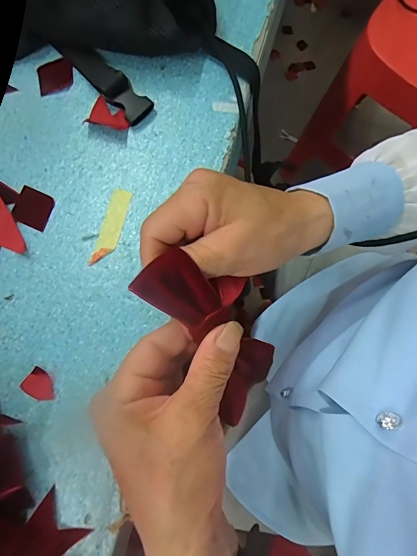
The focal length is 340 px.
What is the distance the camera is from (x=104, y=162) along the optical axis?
0.32 meters

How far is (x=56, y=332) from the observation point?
286 mm

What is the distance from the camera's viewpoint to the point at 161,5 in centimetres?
30.1

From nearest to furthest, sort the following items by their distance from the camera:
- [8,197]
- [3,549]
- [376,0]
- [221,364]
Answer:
[221,364], [3,549], [8,197], [376,0]

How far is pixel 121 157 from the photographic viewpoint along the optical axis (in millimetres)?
319

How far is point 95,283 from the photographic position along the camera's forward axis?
0.29 meters

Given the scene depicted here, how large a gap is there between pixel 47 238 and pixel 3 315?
0.07m

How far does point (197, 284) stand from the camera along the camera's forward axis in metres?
0.19

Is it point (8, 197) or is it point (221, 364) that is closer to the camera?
point (221, 364)

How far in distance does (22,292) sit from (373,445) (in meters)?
0.28

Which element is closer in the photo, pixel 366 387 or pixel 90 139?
pixel 366 387

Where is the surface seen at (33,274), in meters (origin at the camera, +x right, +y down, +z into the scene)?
(-0.152, -0.003, 0.298)

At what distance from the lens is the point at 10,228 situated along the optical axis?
0.30 meters

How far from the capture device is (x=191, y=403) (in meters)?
0.17

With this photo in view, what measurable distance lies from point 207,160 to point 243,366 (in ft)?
0.65

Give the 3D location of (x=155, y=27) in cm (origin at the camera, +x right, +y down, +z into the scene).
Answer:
(-4.9, -23.0, 31.8)

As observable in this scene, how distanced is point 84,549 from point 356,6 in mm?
1546

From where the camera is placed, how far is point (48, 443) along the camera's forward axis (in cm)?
26.8

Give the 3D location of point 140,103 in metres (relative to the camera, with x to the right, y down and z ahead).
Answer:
(-0.063, -0.162, 0.320)

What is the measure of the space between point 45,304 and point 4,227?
0.08 metres

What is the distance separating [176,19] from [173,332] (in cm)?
28.6

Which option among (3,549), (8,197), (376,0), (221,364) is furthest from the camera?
(376,0)
